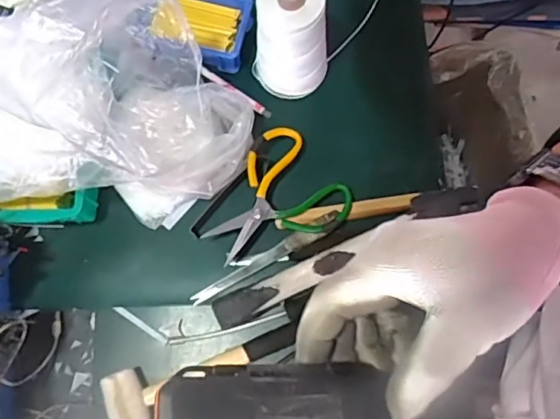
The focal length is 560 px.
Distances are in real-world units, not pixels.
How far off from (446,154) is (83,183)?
3.529 feet

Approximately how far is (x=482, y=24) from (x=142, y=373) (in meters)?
0.973

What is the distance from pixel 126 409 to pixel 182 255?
0.631 feet

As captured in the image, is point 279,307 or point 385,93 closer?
point 279,307

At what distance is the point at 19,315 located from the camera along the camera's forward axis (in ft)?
2.365

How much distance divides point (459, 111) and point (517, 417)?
0.989 metres

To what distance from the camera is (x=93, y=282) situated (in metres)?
0.723

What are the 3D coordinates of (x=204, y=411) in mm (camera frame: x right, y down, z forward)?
(-35, 93, 261)

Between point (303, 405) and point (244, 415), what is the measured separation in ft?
0.101

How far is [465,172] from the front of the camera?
1460 mm

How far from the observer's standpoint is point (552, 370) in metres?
0.413

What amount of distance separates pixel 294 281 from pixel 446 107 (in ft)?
2.911

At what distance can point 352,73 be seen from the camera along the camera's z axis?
0.809 metres

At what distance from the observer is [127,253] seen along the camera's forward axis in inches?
28.85

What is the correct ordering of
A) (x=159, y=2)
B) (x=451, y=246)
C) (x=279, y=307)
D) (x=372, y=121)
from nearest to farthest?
(x=451, y=246) < (x=159, y=2) < (x=279, y=307) < (x=372, y=121)

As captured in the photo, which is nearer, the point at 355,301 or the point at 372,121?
the point at 355,301

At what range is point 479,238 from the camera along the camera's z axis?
283 mm

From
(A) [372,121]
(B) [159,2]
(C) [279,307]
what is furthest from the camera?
(A) [372,121]

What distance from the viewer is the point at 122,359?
0.711 meters

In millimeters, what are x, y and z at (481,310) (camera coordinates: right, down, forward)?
(97, 48, 275)

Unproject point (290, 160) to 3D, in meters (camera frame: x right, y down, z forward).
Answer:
(0.014, -0.065, 0.734)

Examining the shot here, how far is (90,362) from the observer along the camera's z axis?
2.330 ft

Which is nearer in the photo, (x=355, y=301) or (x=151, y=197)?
(x=355, y=301)
